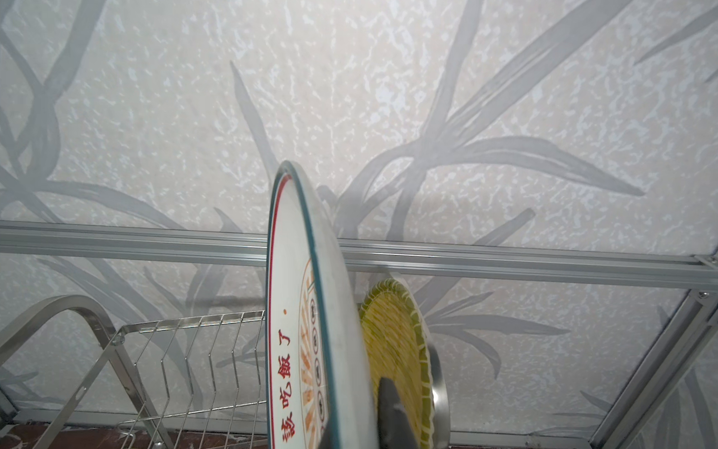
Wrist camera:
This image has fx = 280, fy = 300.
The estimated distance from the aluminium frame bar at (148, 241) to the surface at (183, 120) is 6.3 inches.
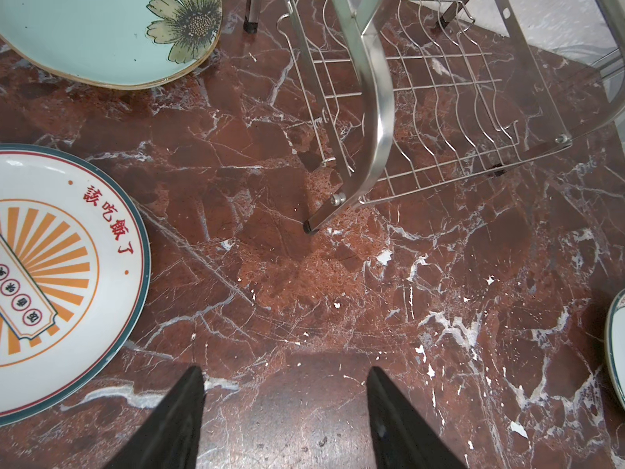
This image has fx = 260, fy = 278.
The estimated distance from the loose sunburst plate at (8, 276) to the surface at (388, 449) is 10.3 inches.
